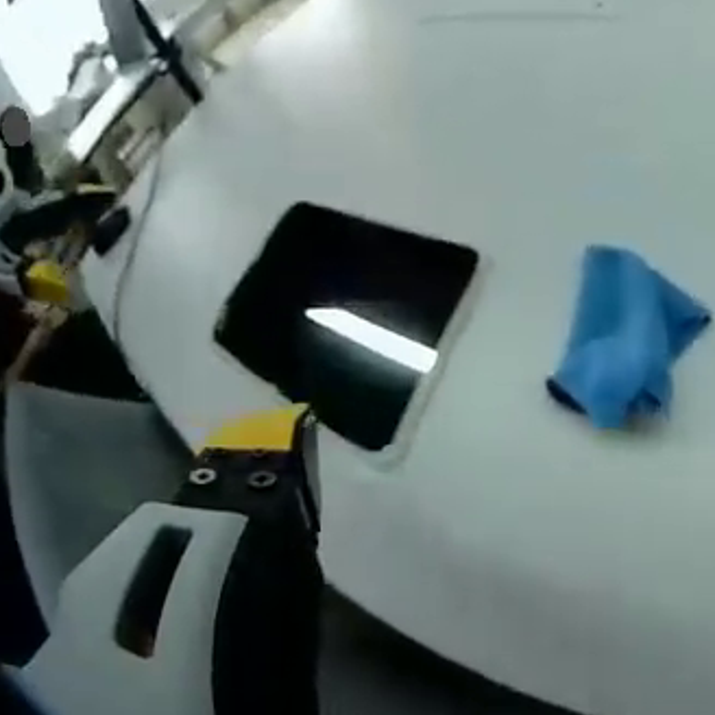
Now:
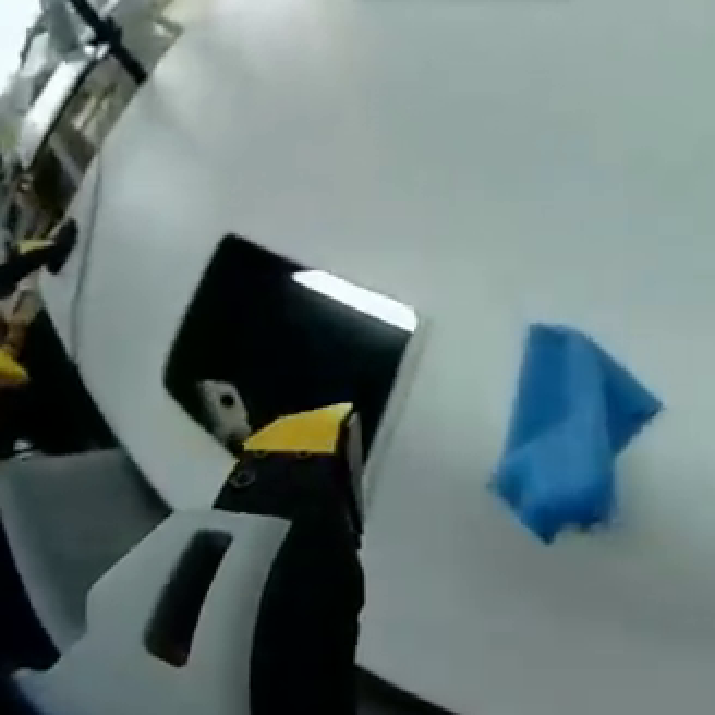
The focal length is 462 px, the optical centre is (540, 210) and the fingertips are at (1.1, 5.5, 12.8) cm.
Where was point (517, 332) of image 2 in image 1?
[574, 260]
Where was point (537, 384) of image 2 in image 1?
[594, 294]
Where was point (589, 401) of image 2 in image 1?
[643, 309]
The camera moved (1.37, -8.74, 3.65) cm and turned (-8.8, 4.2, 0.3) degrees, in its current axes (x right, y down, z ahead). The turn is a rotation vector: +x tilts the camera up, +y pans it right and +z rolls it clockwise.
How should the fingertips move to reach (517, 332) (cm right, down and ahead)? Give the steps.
Same point in image 1: (574, 260)
Lens distortion: small
With the camera's turn undone = (574, 260) rotated by (8.8, -4.2, -0.3) degrees = (540, 189)
Shift in y = 189 - 332 = -143 px
Pixels from centre = 189 - 210 = -21 px
Depth = (focal length * move down - pixels from centre * move ahead) / shift = (462 * (-8.74) - (-21) * 3.65) / (-143) = (-4037.88 - (-76.65)) / (-143) = -3961.23 / (-143) = 27.7 cm
Right of the camera: about -1.4 cm
Down from the camera: about 7.5 cm
From the fingertips = (right, down, depth) - fingertips = (-1.4, 7.5, 27.7) - (1.1, 5.5, 12.8) = (-2.5, 2.0, 14.9) cm
Between the fingers? no
